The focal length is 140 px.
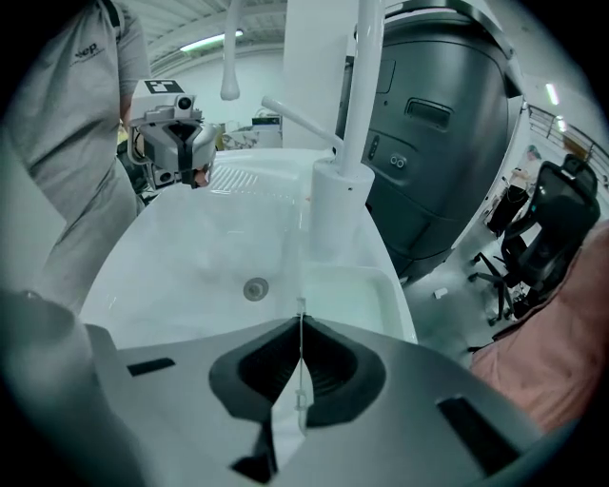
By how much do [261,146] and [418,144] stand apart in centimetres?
90.3

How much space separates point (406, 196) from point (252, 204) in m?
0.409

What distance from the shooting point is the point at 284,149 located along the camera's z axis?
453 millimetres

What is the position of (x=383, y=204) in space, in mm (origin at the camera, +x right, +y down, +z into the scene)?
(264, -138, 432)

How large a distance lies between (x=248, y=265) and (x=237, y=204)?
0.535ft

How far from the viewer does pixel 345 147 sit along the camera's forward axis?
0.293ft

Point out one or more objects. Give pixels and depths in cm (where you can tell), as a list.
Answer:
- clear soap dish (347, 290)
- drain (254, 288): 18.5 cm

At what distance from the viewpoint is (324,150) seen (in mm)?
460

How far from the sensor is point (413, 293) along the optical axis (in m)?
0.664

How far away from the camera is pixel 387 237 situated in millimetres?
456

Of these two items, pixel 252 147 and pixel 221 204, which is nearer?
pixel 221 204

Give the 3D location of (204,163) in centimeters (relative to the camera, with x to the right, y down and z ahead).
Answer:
(-10.5, -8.6, 12.0)

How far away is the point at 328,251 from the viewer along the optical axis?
0.533ft

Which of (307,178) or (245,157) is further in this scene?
(245,157)

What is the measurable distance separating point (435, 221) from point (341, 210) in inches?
15.63

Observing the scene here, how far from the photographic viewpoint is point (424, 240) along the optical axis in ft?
1.239

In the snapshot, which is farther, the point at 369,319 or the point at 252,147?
the point at 252,147

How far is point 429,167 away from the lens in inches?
10.25
